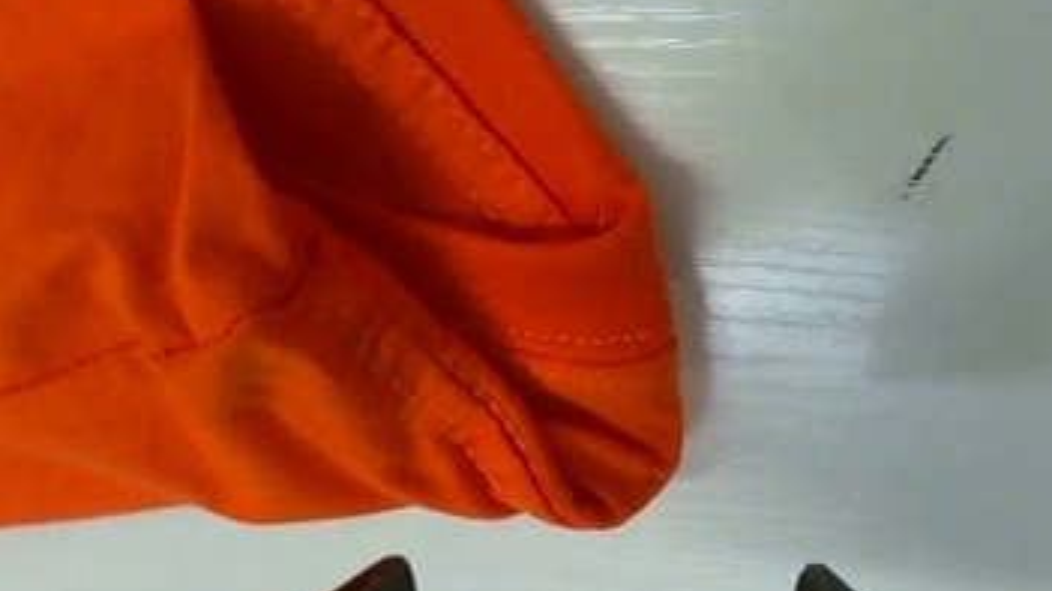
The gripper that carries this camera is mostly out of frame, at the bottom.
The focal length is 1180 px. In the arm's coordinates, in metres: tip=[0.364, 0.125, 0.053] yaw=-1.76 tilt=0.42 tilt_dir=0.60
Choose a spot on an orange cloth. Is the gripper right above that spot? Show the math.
Orange cloth: pixel (130, 157)
Where the gripper would land: (677, 444)
Offset right in the image: about -0.075 m
Offset up in the image: about 0.042 m
Image right, in the arm's axes = (cos(yaw), sin(yaw)) = (cos(-1.76), sin(-1.76)) = (-0.188, -0.982)
Image up, in the arm's axes = (-sin(yaw), cos(yaw)) = (0.982, -0.188)
Move = offset right * image right + offset up * image up = -0.075 * (-0.188, -0.982) + 0.042 * (0.982, -0.188) = (0.055, 0.066) m
Goal = tip + move = (0.364, 0.125) + (0.055, 0.066) = (0.419, 0.191) m
Distance to move = sqrt(0.055^2 + 0.066^2) = 0.086 m
Lined up (within 0.02 m)? 0.086 >= 0.02, so no
